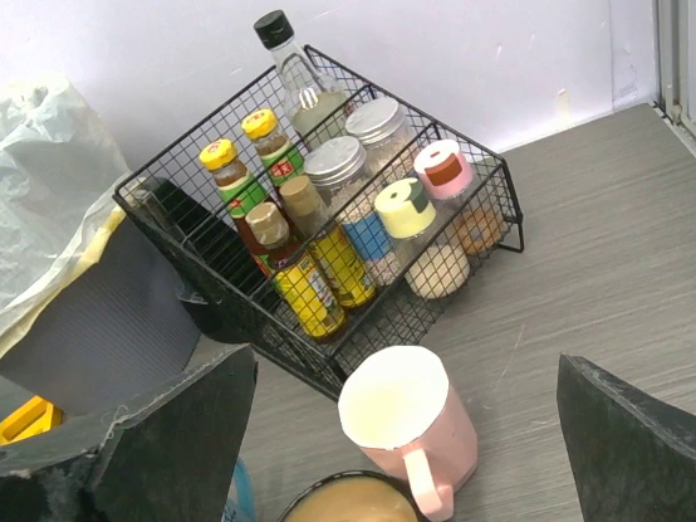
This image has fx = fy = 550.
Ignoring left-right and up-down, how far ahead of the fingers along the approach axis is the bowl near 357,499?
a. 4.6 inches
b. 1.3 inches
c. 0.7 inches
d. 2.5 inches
d.
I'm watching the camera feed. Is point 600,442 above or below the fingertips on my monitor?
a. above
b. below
b.
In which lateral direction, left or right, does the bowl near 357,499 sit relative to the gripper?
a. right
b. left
b.
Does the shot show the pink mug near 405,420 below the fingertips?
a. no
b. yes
b.
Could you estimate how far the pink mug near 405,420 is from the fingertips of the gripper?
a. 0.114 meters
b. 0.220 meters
b.
